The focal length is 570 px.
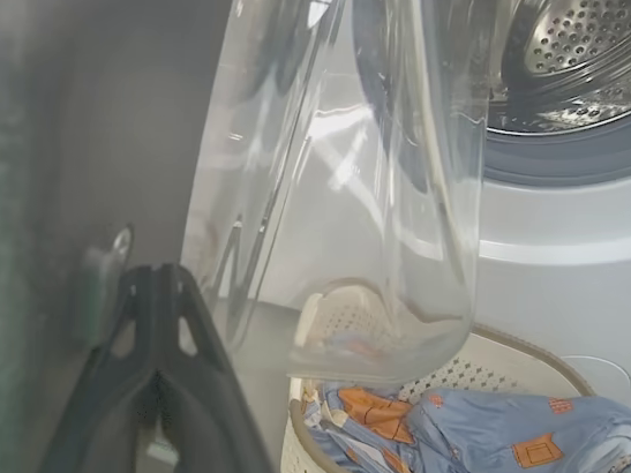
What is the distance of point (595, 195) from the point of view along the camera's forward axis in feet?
1.90

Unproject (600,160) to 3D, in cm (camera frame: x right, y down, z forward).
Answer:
(23.7, -6.7, 55.6)

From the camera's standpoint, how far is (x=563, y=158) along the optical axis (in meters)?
0.56

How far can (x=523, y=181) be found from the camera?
0.57m

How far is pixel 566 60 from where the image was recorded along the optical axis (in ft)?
1.70

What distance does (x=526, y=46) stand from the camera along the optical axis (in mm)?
516

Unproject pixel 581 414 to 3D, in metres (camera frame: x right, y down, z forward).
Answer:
(0.229, 0.155, 0.594)

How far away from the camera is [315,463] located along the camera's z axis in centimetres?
49.0

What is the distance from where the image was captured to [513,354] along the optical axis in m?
0.66

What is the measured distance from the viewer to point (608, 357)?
2.204ft

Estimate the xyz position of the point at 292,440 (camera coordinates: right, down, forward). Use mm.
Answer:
(-22, 169, 509)

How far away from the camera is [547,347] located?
67.3 cm
